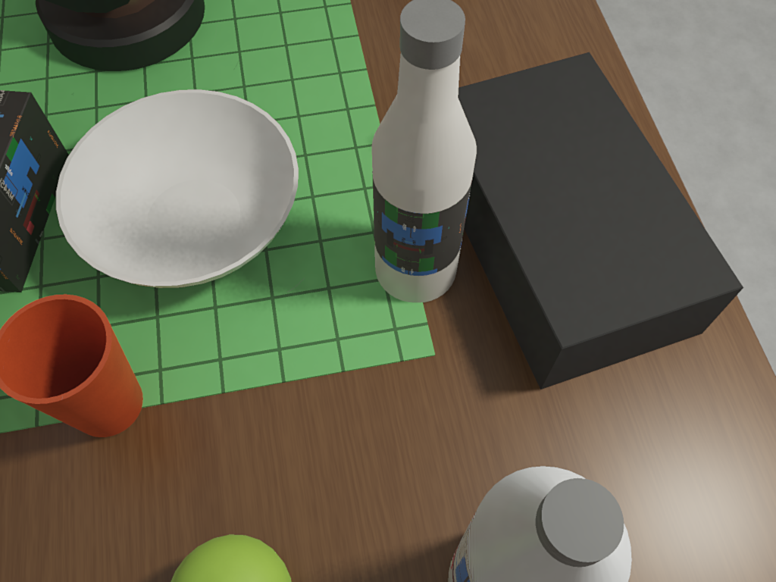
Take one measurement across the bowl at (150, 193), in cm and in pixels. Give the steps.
True size: about 16.7 cm
Endpoints: (57, 210), (297, 167)
Size in pixels = sqrt((297 - 57)^2 + (210 - 167)^2) = 244 px
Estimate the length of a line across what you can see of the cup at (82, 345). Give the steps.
True size: about 6.4 cm
Endpoints: (49, 414), (100, 308)
Size in pixels = sqrt((100 - 49)^2 + (414 - 308)^2) = 118 px
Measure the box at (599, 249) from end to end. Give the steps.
True size: about 22.2 cm
Endpoints: (515, 72), (648, 352)
Size in pixels = sqrt((648 - 515)^2 + (352 - 72)^2) = 310 px
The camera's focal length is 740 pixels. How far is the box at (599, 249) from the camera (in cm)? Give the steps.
Depth = focal length * true size / size in pixels = 740 * 22.2 / 310 = 53.0 cm
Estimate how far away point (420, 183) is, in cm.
40.8
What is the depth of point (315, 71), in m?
0.637
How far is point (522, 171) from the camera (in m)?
0.503
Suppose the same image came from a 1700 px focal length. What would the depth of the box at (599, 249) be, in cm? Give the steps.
Depth = focal length * true size / size in pixels = 1700 * 22.2 / 310 = 121.7 cm
